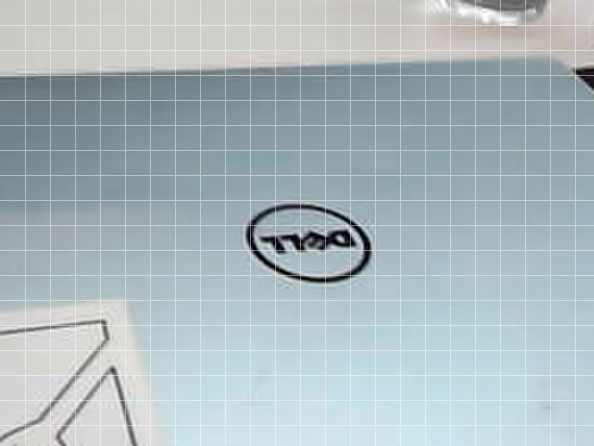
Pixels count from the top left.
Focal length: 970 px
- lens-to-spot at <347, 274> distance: 302 millimetres
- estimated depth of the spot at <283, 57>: 459 millimetres
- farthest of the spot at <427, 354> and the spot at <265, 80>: the spot at <265, 80>
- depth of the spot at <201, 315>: 278 millimetres
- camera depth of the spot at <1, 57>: 420 millimetres
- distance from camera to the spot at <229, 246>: 305 millimetres
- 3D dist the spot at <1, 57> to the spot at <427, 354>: 243 millimetres
